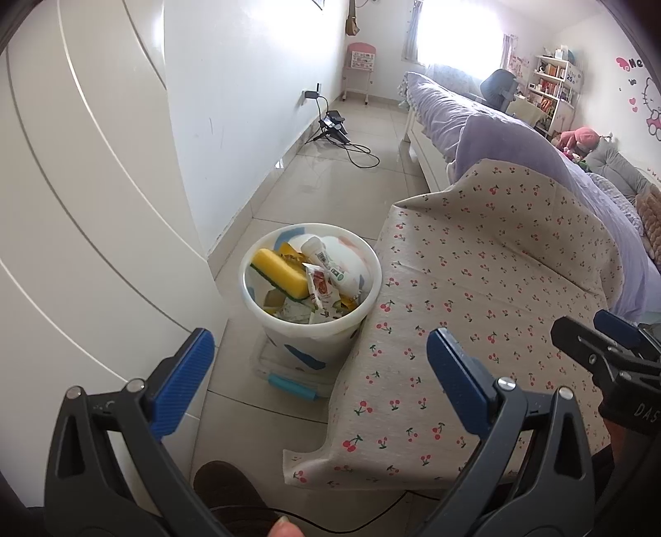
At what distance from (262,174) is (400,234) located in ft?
2.306

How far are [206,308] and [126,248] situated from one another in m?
0.267

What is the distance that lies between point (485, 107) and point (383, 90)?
1.795 meters

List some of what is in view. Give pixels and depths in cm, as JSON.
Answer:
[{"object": "red-and-white wrapper", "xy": [324, 289], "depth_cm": 35.7}, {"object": "white trash bin", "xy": [289, 337], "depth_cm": 28.9}, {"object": "cherry-print cloth", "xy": [475, 289], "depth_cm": 31.4}, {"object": "charger", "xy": [312, 95], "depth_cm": 118.0}, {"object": "blue handle", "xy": [289, 382], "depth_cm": 39.4}, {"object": "white bottle", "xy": [331, 262], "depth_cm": 38.9}]

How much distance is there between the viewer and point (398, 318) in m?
0.277

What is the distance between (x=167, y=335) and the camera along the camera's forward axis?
0.324 meters

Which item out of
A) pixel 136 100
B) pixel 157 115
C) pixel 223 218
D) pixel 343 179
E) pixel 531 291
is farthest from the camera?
pixel 343 179

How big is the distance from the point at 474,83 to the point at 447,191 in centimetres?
270.7

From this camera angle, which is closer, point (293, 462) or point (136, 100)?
point (136, 100)

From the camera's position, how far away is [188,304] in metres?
0.390

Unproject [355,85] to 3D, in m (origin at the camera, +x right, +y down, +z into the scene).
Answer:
(0.424, -2.086, 2.500)

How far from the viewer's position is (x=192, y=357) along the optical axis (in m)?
0.082

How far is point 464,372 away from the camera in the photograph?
70 mm

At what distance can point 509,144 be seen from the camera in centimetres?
32.4

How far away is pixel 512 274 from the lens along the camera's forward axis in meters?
0.341

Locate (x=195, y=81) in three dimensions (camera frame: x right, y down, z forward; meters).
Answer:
(-0.260, -0.372, 0.388)

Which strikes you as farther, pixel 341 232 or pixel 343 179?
pixel 343 179

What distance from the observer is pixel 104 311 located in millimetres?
191
